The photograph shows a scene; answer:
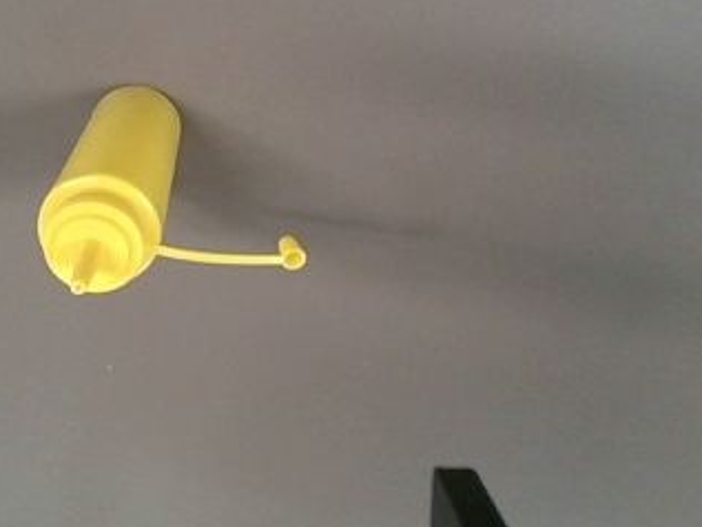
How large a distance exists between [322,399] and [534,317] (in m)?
0.134

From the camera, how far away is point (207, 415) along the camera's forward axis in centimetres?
53.2

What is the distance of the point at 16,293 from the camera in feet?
1.586

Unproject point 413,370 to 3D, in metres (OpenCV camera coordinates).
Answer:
(0.035, 0.063, 0.527)

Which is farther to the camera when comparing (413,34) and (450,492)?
(413,34)

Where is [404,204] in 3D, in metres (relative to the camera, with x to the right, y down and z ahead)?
(0.028, -0.033, 0.477)

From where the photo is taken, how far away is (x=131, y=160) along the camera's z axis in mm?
341

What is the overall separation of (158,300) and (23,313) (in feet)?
0.266

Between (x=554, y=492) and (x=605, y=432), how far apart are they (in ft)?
0.173

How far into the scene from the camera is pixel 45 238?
1.018 ft

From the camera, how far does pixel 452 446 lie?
21.83 inches

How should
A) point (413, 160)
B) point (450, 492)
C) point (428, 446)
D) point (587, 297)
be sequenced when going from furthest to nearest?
1. point (428, 446)
2. point (587, 297)
3. point (413, 160)
4. point (450, 492)

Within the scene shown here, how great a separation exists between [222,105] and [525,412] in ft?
0.869

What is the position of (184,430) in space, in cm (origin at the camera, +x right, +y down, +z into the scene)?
(-10.4, 10.3, 53.6)

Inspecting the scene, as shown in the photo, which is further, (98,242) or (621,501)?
(621,501)

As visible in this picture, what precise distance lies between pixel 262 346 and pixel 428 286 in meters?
0.103

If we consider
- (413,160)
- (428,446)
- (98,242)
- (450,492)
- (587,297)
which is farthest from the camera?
(428,446)

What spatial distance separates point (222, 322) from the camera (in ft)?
1.649

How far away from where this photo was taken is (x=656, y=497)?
1.916 ft

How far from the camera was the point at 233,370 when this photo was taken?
1.701 ft

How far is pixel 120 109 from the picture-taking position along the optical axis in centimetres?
39.7

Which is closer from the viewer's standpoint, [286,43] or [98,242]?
[98,242]

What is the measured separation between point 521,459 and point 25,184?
0.344m
